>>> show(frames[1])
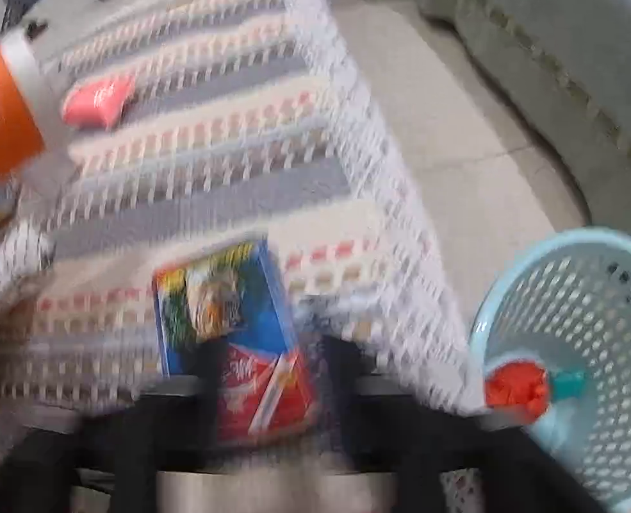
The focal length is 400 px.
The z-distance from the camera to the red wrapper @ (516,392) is 45.0 centimeters.
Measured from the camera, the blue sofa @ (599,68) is 41.8 centimeters away.
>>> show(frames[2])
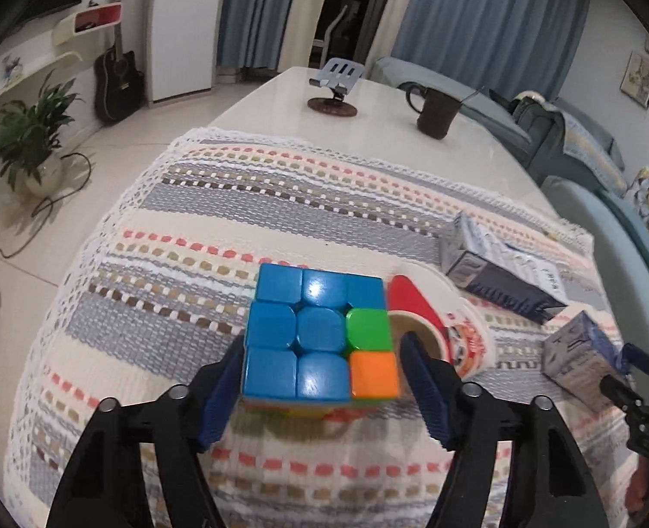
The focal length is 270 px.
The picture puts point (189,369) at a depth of 12.0 centimeters.
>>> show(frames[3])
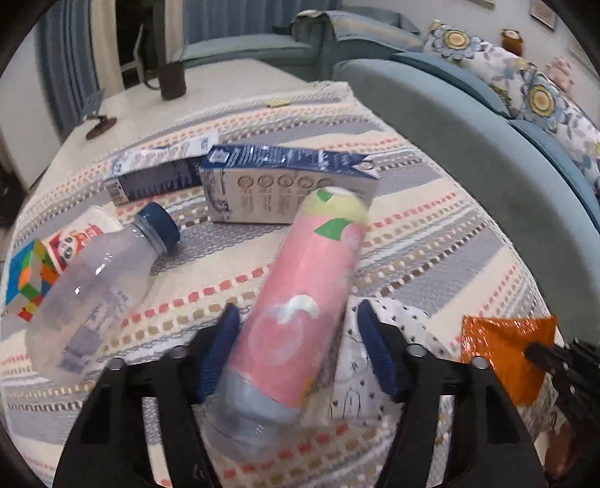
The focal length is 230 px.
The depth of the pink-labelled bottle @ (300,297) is 10.9 centimeters.
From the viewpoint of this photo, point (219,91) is 41.5 centimeters away.
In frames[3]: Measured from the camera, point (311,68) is 96.0 centimeters away.
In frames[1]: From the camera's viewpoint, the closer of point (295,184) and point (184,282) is point (184,282).
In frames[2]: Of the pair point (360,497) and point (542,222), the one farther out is point (542,222).
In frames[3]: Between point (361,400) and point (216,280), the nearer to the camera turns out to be point (361,400).
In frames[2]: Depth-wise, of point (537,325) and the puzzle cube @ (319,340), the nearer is the puzzle cube @ (319,340).
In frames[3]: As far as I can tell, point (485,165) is 48.8 centimeters from the camera.
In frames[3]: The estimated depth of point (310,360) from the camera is 10.1 centimeters.
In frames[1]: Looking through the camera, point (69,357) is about 18.2 centimeters away.
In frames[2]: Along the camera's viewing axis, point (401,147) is 36.7 centimeters out.
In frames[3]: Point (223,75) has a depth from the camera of 51.5 centimeters.
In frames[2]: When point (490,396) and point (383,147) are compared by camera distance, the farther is point (383,147).
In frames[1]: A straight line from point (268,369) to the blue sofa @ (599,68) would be 60.1 centimeters long.
